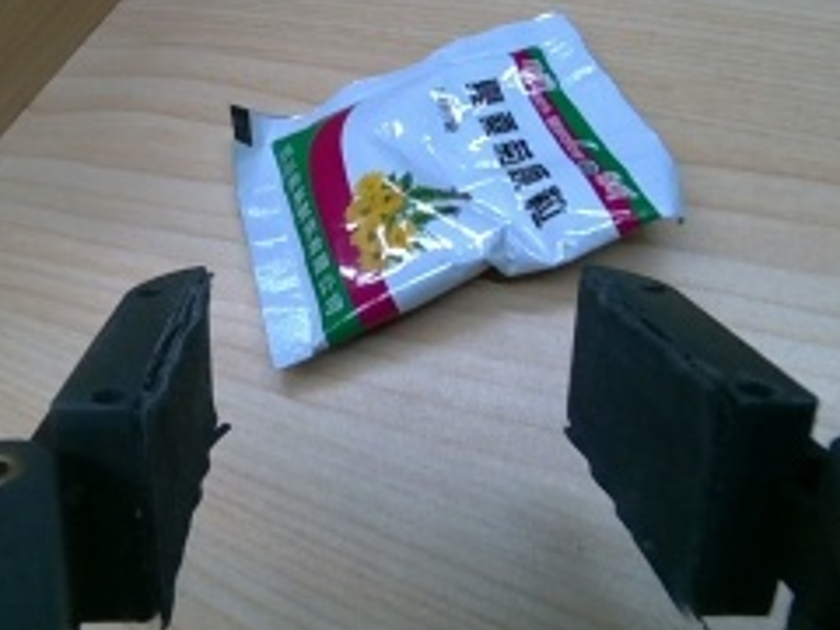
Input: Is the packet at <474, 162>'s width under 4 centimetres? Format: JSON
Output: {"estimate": false}
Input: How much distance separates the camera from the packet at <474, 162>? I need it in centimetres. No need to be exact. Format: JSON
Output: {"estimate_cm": 15}
